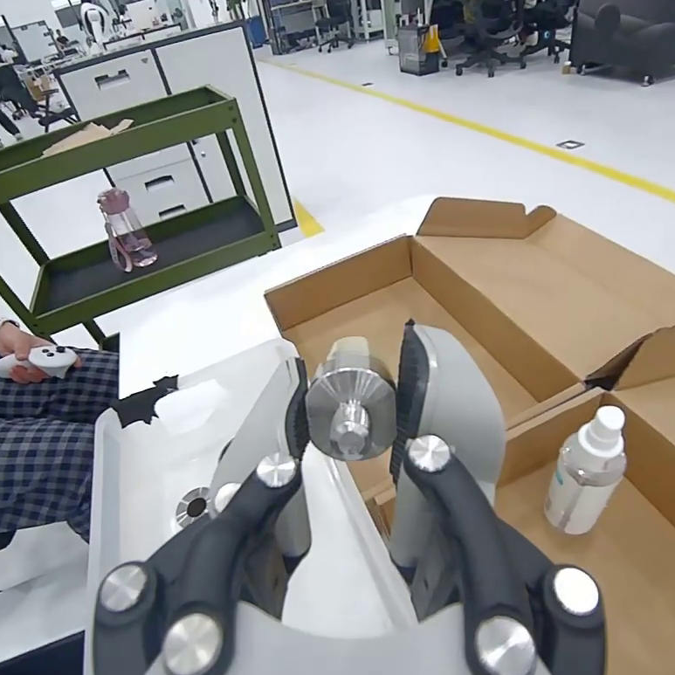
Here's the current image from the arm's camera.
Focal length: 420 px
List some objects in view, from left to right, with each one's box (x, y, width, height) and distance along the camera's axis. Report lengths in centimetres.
1. white cabinet: [56, 24, 240, 206], 188.5 cm
2. clear plastic bottle: [97, 188, 60, 84], 116.6 cm
3. clear plastic bottle: [544, 406, 82, 128], 25.6 cm

